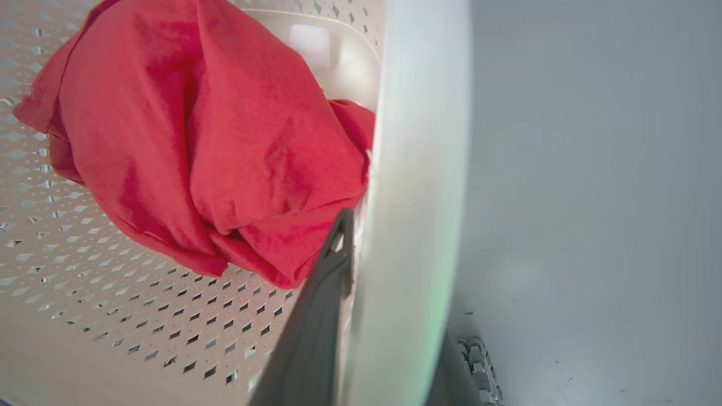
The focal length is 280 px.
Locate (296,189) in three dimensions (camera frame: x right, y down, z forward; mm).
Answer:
(-36, -8, 167)

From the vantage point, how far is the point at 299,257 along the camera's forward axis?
0.186m

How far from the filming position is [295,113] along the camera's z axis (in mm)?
155

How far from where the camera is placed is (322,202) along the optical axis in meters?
0.174

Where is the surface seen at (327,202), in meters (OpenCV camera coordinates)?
(-0.019, 0.000, 0.173)

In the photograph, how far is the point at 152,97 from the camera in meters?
0.149

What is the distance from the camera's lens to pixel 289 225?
0.181m

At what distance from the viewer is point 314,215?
0.179m

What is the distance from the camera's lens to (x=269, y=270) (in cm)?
19.2

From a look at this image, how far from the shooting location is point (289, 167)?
0.163 meters

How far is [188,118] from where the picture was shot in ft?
0.539
